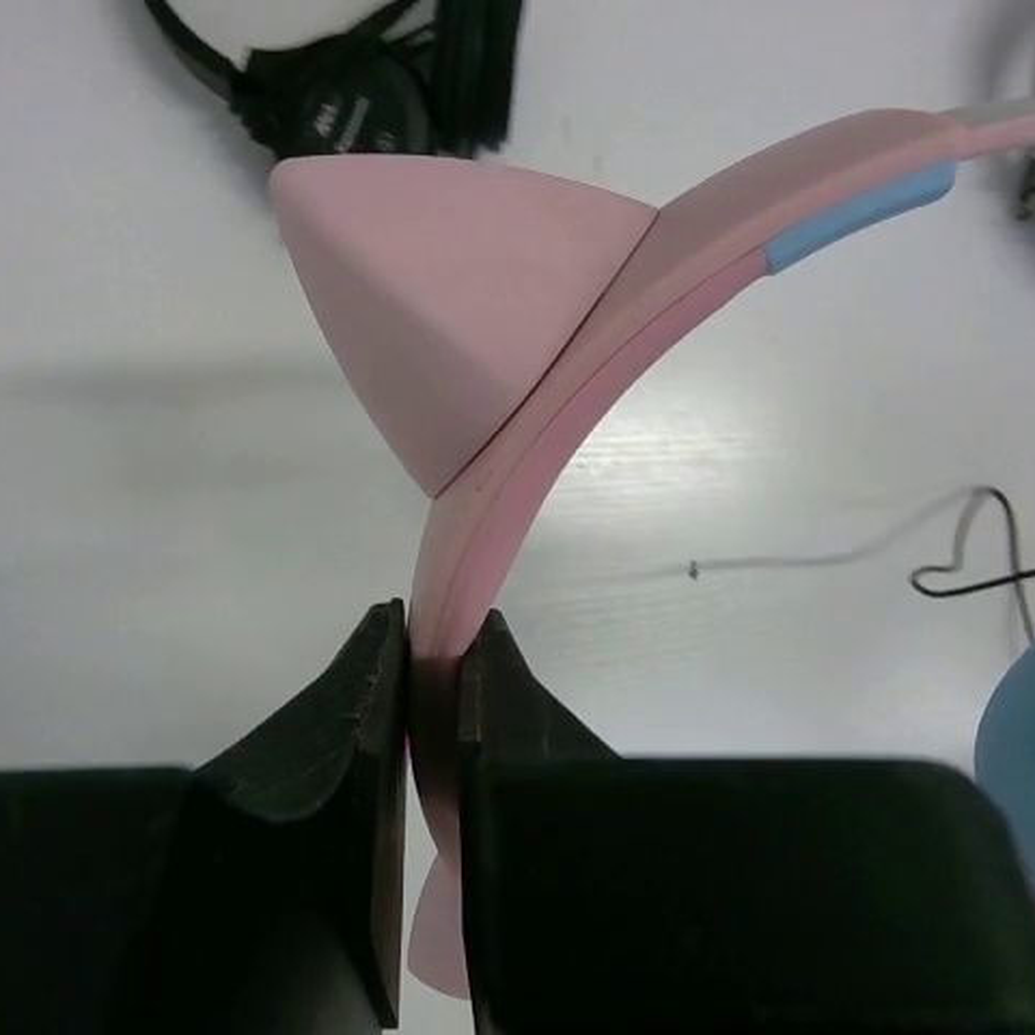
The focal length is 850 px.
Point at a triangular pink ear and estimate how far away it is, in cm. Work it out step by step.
Position in the image: (451, 274)
Edges: (287, 161), (551, 359)
Size in the image = sqrt((551 - 287)**2 + (359 - 161)**2) = 330 px
True size ~ 4.4 cm
Distance from the camera = focal length * true size / size in the image = 850 * 4.4 / 330 = 11.3 cm
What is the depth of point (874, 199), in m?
0.095
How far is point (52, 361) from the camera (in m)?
0.335
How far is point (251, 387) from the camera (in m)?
0.356
